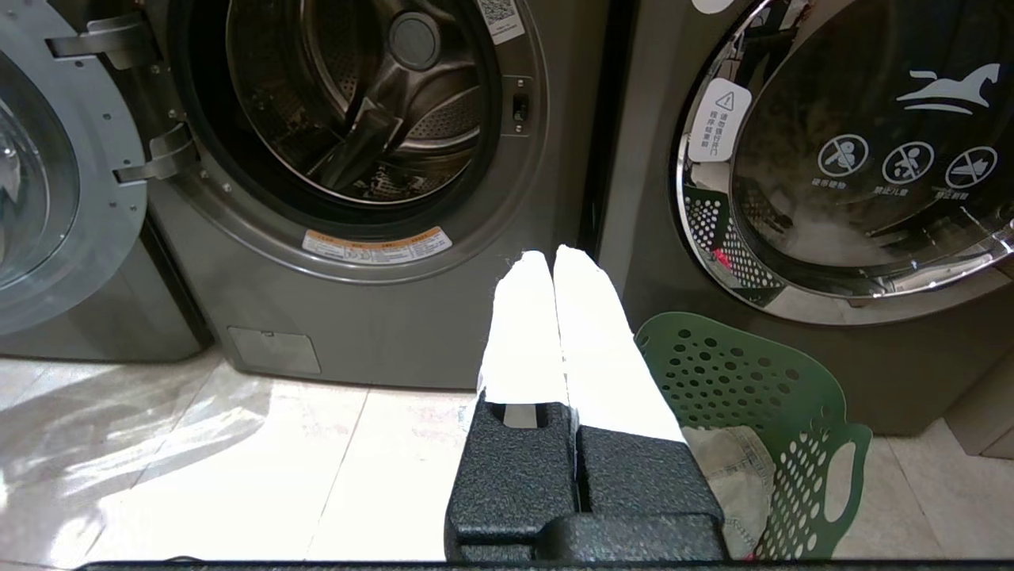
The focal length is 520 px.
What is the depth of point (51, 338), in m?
1.04
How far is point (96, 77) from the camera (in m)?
0.62
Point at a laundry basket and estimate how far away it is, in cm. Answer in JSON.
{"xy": [752, 404], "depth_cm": 80.1}
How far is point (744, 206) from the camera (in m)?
0.69
